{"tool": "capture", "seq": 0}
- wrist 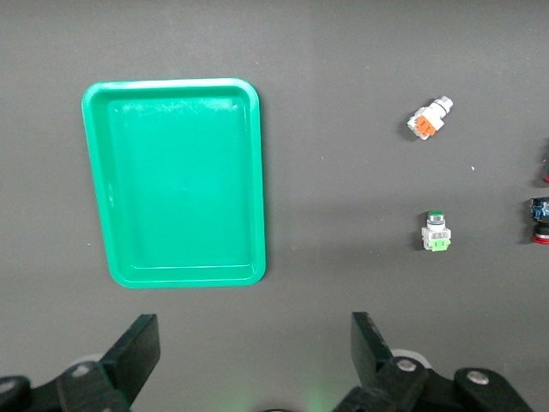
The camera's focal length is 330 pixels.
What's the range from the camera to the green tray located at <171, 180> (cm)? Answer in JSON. {"estimate_cm": 54.5}
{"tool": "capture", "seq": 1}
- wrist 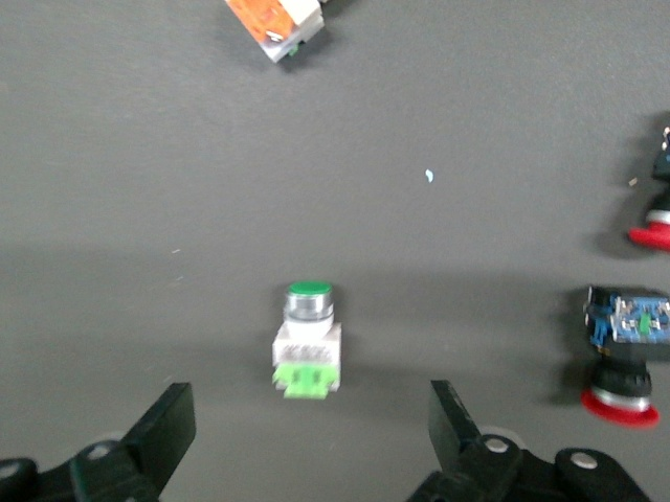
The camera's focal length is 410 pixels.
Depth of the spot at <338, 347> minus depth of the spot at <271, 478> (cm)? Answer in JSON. {"estimate_cm": -4.8}
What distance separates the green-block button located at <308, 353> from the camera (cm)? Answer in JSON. {"estimate_cm": 22.8}
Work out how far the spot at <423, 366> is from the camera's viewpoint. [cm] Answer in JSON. {"estimate_cm": 25.7}
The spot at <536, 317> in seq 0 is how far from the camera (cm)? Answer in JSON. {"estimate_cm": 61.3}
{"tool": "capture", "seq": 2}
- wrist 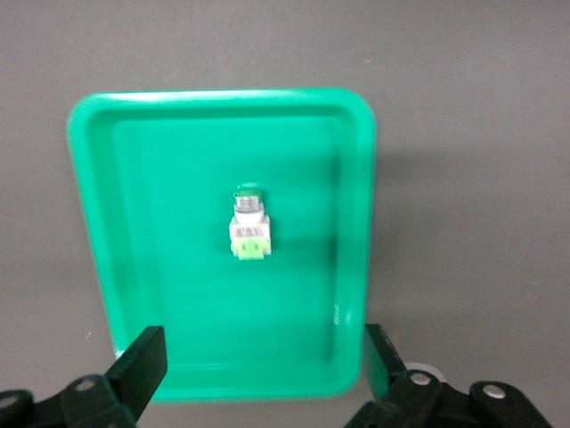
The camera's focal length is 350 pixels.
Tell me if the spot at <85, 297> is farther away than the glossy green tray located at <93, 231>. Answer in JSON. {"estimate": true}
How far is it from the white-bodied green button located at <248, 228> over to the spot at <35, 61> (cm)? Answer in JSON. {"estimate_cm": 23.6}
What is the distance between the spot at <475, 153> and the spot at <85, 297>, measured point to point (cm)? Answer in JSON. {"estimate_cm": 43.3}
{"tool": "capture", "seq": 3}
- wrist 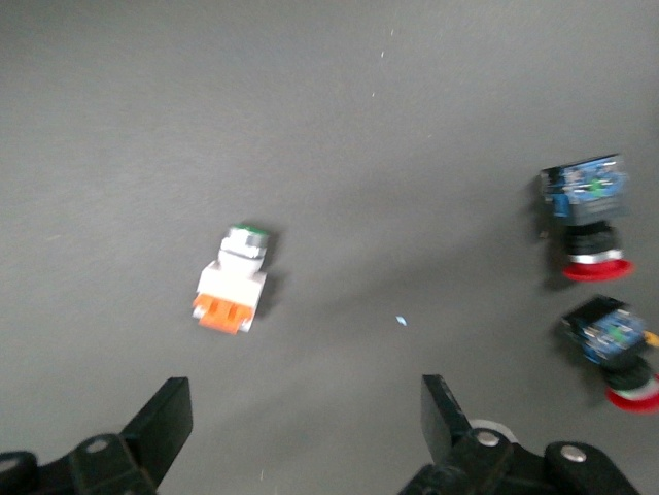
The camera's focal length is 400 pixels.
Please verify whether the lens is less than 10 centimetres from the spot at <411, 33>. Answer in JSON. {"estimate": false}
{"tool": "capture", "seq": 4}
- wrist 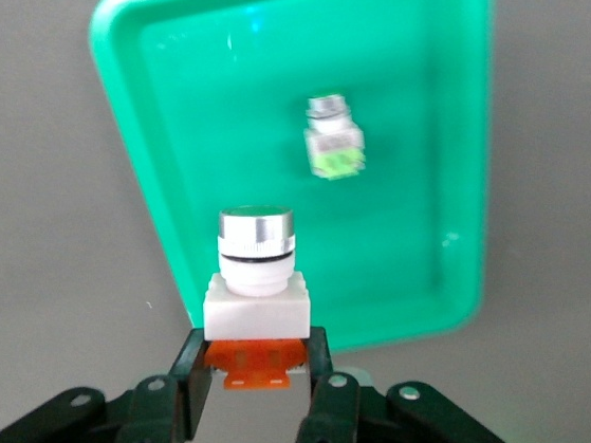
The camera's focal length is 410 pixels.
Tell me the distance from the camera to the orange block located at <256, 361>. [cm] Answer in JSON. {"estimate_cm": 14.7}
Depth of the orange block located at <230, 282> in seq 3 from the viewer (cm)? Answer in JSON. {"estimate_cm": 24.5}
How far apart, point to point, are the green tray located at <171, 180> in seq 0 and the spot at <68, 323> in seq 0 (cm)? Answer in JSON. {"estimate_cm": 34.6}
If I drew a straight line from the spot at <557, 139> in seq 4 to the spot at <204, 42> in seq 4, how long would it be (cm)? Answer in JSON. {"estimate_cm": 29.6}
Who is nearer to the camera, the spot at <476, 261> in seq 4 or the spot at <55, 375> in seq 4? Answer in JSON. {"estimate": "spot at <476, 261> in seq 4"}
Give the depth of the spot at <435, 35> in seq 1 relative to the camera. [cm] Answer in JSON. {"estimate_cm": 21.7}
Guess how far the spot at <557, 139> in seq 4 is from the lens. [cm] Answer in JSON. {"estimate_cm": 34.5}
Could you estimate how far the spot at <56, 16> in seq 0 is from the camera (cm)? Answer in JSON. {"estimate_cm": 48.4}
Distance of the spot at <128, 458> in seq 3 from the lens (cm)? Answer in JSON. {"estimate_cm": 9.9}
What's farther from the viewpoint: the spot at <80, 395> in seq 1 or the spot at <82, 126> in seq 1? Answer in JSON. {"estimate": "spot at <80, 395> in seq 1"}
